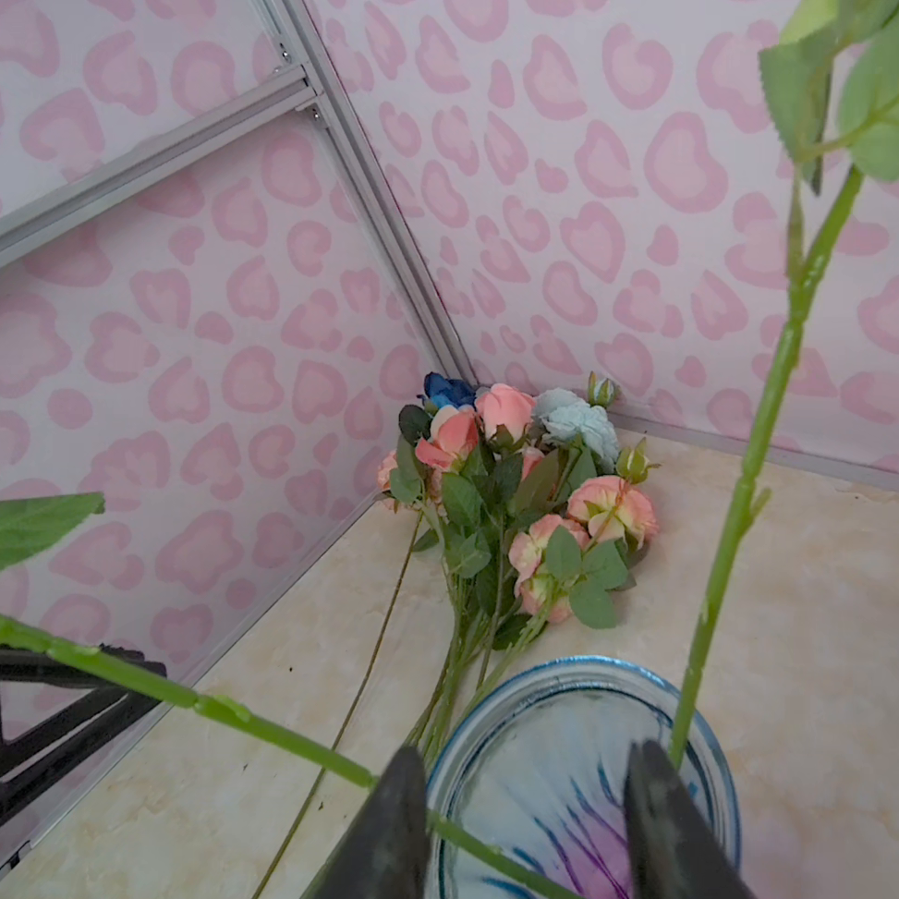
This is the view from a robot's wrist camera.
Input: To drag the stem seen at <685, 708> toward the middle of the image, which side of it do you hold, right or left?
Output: Left
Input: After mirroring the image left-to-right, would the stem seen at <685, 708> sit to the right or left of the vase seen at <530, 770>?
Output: Left
